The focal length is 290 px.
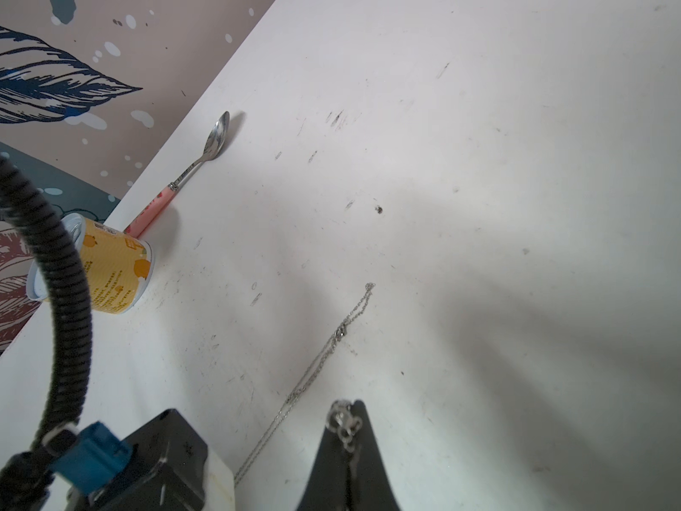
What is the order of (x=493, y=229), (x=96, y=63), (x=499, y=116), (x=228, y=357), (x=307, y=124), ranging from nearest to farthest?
(x=493, y=229)
(x=499, y=116)
(x=228, y=357)
(x=307, y=124)
(x=96, y=63)

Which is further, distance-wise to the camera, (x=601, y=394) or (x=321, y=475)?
(x=601, y=394)

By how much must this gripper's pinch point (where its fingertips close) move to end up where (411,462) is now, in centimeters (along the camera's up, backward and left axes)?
(-4.4, -4.3, -3.1)

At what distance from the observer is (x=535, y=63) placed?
0.586ft

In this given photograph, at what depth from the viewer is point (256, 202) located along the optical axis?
254 mm

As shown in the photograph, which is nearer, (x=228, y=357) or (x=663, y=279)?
(x=663, y=279)

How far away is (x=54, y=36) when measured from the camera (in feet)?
1.054

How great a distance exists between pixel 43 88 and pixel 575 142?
1.698 feet

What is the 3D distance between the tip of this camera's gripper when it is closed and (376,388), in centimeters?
6.6

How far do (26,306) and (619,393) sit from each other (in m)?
0.647

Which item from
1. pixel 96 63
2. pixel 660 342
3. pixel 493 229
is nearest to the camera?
pixel 660 342

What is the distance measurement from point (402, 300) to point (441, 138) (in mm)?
106

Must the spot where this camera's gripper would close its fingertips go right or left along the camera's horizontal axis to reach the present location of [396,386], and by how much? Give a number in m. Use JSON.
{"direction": "right", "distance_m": 0.027}

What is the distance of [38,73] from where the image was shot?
12.90 inches

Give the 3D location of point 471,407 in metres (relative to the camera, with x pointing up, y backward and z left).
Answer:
(-0.067, -0.135, -0.062)

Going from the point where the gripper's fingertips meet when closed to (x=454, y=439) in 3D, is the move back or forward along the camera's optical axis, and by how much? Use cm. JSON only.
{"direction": "forward", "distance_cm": 3.8}

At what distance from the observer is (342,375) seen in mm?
168

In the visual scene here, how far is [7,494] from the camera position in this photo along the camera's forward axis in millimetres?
86

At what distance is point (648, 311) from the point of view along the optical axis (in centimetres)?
11.7

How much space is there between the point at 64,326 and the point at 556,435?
0.622 ft

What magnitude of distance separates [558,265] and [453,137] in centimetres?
9.7

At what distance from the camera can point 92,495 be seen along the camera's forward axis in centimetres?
9.5

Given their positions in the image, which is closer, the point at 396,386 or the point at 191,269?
the point at 396,386

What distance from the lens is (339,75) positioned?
0.865ft

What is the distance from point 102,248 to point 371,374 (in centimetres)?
25.4

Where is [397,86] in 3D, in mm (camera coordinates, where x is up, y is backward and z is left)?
(125, -226, -45)

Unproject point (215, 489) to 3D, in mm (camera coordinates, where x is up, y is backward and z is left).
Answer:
(-83, -111, 47)
